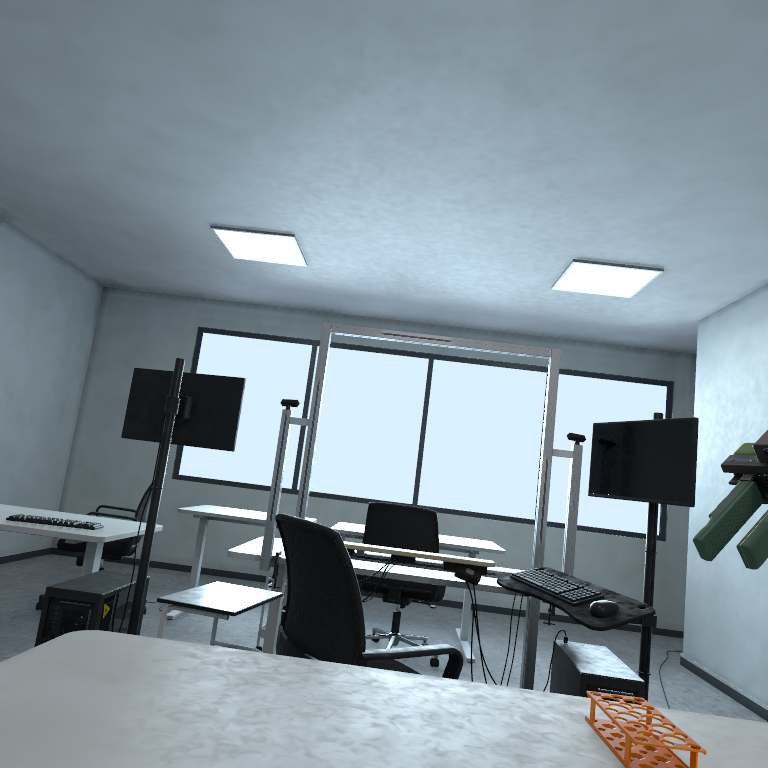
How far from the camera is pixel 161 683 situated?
954mm

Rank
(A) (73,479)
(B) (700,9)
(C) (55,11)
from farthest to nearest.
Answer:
(A) (73,479) > (C) (55,11) > (B) (700,9)

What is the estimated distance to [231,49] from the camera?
2.433 metres

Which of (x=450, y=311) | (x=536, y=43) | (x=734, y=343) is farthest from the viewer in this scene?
(x=450, y=311)

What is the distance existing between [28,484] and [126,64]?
4.187m

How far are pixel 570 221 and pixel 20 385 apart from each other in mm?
4566

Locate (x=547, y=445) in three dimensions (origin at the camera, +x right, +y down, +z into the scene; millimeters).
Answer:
(692, 260, 2599)

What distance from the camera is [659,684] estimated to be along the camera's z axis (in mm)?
4044

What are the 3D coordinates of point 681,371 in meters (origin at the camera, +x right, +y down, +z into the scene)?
(2.940, -0.124, 6.068)

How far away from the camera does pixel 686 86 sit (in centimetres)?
232.1

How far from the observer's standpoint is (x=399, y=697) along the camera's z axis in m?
1.024

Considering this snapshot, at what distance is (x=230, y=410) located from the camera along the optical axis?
2.637 metres

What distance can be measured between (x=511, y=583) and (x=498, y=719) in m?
1.350

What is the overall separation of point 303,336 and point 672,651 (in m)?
4.332

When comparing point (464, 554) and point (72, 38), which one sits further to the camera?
point (464, 554)

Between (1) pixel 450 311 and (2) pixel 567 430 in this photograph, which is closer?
(1) pixel 450 311

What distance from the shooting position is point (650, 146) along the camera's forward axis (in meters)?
2.730

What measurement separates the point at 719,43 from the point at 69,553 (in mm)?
6322

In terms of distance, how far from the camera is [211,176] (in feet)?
11.660

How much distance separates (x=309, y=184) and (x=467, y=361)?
307.9 cm

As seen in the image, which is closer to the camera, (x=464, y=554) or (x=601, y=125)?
(x=601, y=125)

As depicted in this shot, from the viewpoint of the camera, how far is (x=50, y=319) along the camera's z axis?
5.505m

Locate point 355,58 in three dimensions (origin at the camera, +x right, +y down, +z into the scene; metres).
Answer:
(-0.111, -1.270, 2.395)
